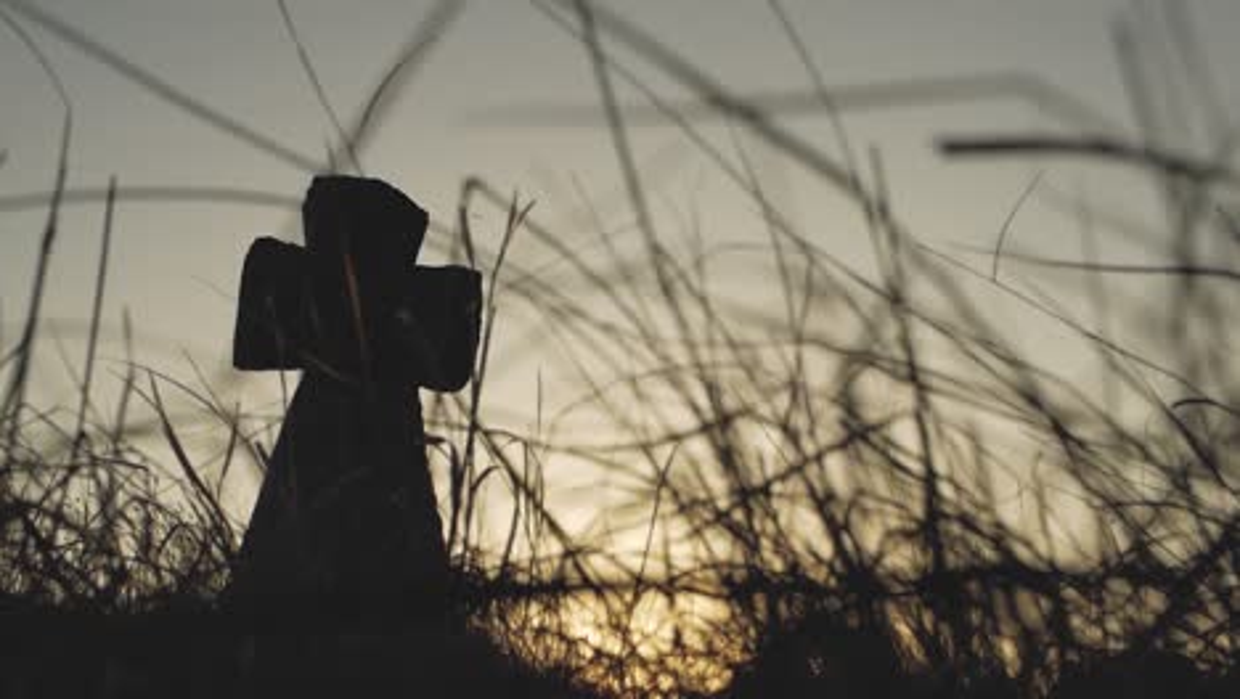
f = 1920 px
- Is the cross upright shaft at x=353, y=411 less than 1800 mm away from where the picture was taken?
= No
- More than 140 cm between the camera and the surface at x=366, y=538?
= Yes
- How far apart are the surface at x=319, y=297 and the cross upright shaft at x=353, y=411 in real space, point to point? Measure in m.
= 0.190
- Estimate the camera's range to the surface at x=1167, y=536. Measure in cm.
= 197.7
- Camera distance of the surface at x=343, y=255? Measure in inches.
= 117.2
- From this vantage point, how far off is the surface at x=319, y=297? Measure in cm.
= 300.3
